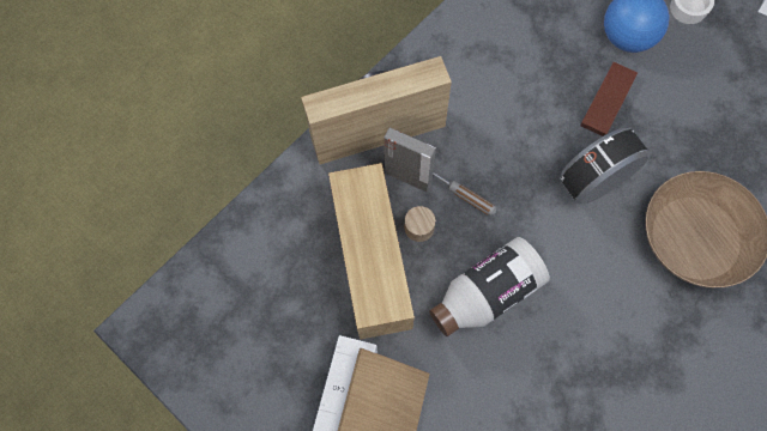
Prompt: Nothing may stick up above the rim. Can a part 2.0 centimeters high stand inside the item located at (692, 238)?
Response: yep

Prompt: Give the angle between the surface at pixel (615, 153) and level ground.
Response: ~4°

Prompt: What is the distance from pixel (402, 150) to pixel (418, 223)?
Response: ~8.0 centimeters

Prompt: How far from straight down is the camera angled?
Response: ~20°

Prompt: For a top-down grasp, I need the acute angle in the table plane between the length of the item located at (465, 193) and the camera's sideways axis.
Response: ~35°

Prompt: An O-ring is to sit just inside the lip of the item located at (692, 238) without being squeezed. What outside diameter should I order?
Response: ~11.7 centimeters

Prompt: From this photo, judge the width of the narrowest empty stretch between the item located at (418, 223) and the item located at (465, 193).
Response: ~3.5 centimeters

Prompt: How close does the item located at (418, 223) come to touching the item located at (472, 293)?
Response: ~5.4 centimeters

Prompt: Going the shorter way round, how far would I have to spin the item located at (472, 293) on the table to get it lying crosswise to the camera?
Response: ~34°

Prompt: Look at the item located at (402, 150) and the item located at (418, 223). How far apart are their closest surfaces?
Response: ~2.4 centimeters

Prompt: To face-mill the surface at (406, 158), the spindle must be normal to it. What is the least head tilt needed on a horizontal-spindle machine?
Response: ~0°

